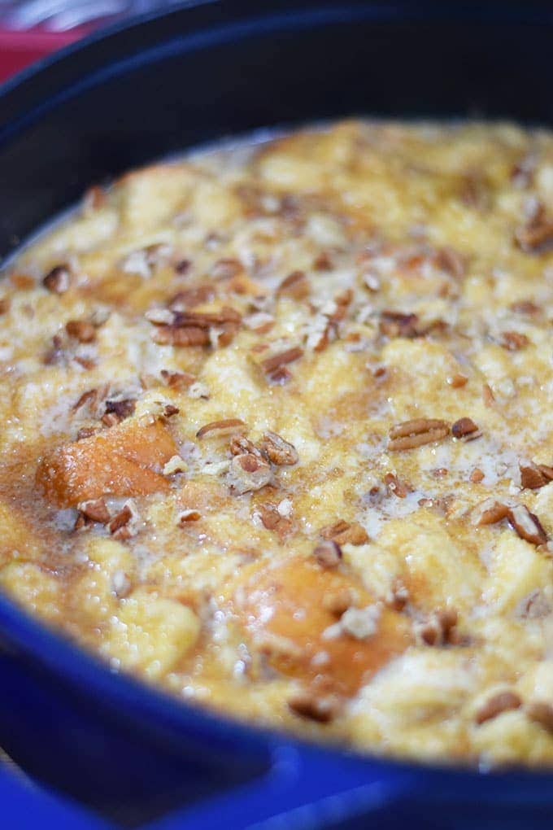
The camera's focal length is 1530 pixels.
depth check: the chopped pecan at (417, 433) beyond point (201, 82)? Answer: no
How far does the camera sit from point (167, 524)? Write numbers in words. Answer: fifty-two centimetres
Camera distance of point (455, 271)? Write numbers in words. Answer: sixty-one centimetres
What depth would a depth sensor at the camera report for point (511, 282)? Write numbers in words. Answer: sixty-one centimetres
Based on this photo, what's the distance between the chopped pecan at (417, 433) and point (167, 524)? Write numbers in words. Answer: ten centimetres
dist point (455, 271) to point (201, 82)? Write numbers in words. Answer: fifteen centimetres
